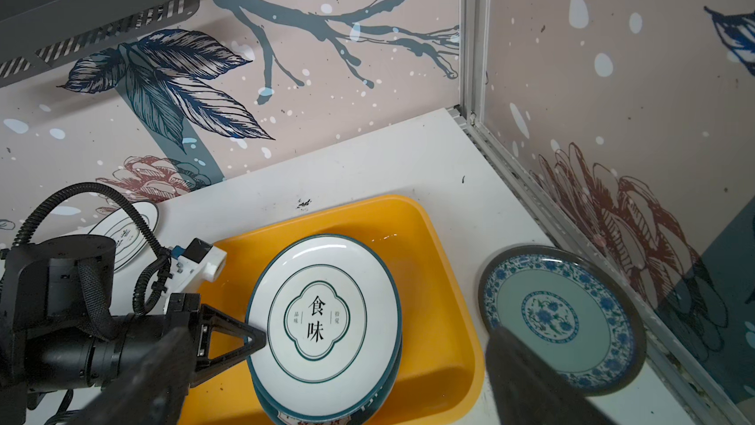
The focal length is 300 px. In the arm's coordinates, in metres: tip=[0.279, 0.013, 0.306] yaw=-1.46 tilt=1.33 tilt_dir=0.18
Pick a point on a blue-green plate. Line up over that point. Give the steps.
Blue-green plate: at (560, 315)
Spot straight below the gripper: below the image
Offset right in the image ≈ 0.179 m
Offset up in the image ≈ 0.119 m
Image right, in the arm's axes = (cos(yaw), sin(yaw)) = (cos(-1.46), sin(-1.46)) = (0.111, -0.994)
Image up, in the arm's axes = (-sin(yaw), cos(yaw)) = (0.994, 0.111)
Move = offset right * image right + offset up * image up = 0.179 * (0.111, -0.994) + 0.119 * (0.994, 0.111) = (0.138, -0.165) m
New position = tip + move = (0.279, 0.013) + (0.138, -0.165) = (0.417, -0.152) m
Distance to move = sqrt(0.138^2 + (-0.165)^2) = 0.215 m
Lined up already (within 0.02 m)? 0.215 >= 0.02, so no
